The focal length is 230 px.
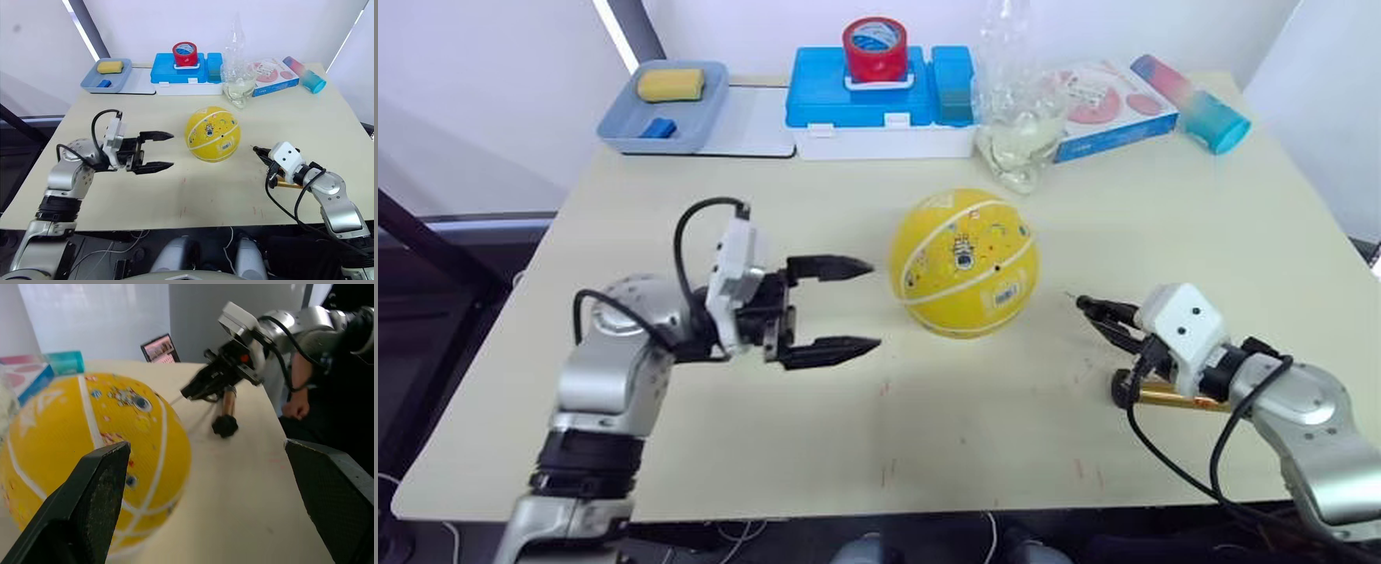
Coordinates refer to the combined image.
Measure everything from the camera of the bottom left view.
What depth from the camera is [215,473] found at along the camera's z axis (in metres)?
0.33

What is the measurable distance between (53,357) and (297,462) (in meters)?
0.71

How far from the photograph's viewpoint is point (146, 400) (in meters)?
0.19

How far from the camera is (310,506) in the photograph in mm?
83

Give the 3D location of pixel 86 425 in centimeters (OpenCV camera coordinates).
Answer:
(-7.0, 0.1, 15.6)

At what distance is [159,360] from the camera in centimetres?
100.3

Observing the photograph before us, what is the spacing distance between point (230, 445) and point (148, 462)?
23.4cm

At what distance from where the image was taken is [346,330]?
34.0 cm

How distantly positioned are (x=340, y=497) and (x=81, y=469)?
7.8cm

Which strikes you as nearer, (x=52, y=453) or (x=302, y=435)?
(x=52, y=453)

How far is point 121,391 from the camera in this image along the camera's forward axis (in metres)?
0.18

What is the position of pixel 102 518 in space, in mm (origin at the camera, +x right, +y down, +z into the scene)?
(-26, 29, 71)

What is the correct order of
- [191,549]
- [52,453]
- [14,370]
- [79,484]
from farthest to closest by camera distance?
[14,370], [191,549], [52,453], [79,484]

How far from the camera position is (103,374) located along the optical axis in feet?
0.64

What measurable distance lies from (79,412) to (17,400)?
0.926 feet

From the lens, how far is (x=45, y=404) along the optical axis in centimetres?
16.3

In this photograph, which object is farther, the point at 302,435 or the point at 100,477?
the point at 302,435

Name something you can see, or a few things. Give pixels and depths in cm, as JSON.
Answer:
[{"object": "hand pump", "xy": [227, 405], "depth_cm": 41.8}]
